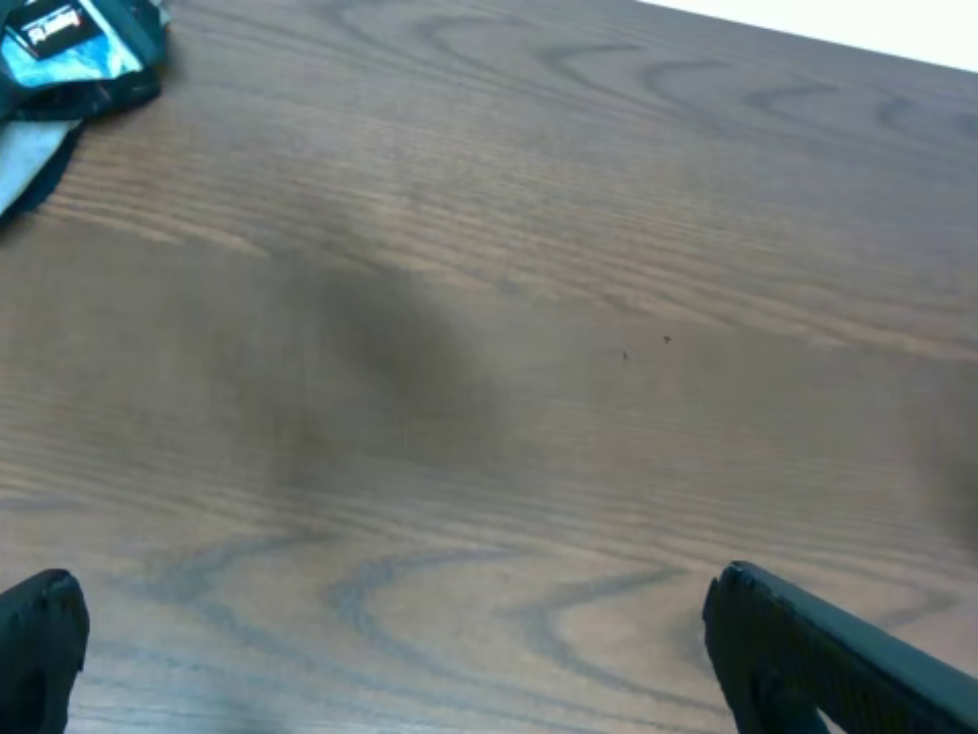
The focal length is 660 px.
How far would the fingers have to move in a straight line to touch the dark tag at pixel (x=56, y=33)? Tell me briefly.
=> The dark tag at pixel (x=56, y=33) lies roughly 17 in from the fingertips.
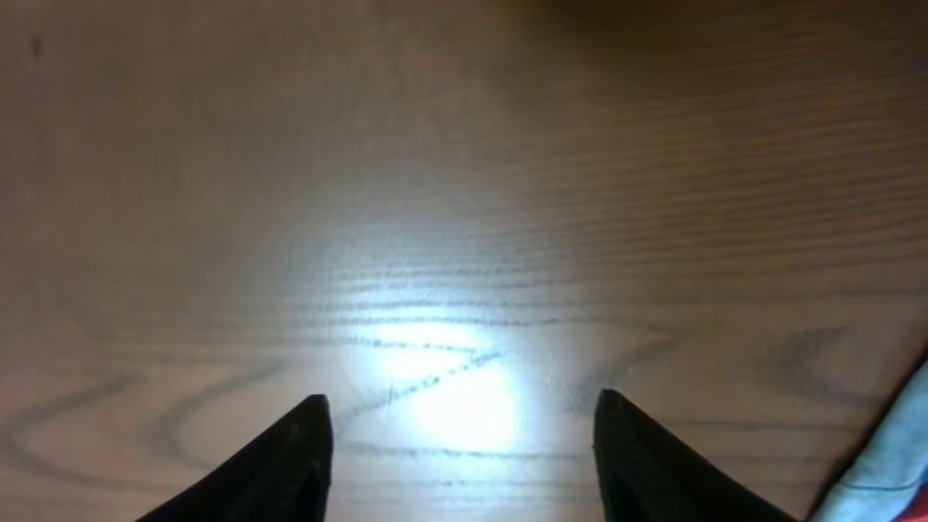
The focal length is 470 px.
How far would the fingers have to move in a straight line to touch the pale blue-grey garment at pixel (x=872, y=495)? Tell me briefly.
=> The pale blue-grey garment at pixel (x=872, y=495) lies roughly 10 in from the fingertips.
